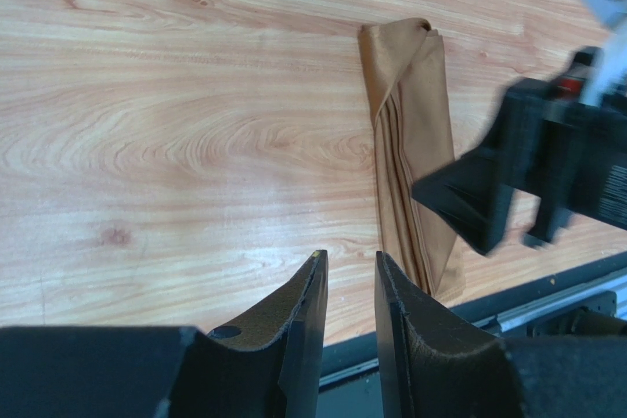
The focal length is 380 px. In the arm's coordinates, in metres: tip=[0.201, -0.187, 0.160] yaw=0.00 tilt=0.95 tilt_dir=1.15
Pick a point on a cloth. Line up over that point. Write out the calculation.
Cloth: at (403, 58)
Where the gripper would land: (248, 230)
Offset right in the image ~ 0.126 m
Offset up in the image ~ 0.145 m
Image right, in the arm's axes = (cos(yaw), sin(yaw)) = (cos(0.00), sin(0.00)) = (1.000, 0.000)
Image up, in the arm's axes = (-sin(yaw), cos(yaw)) = (0.000, 1.000)
Move = offset right * image right + offset up * image up = 0.126 * (1.000, 0.000) + 0.145 * (0.000, 1.000) = (0.126, 0.145) m
Target = tip + move = (0.201, -0.187) + (0.126, 0.145) = (0.327, -0.042) m
Length of the move = sqrt(0.126**2 + 0.145**2) = 0.192 m
Lined up already (within 0.02 m)? 0.192 >= 0.02, so no
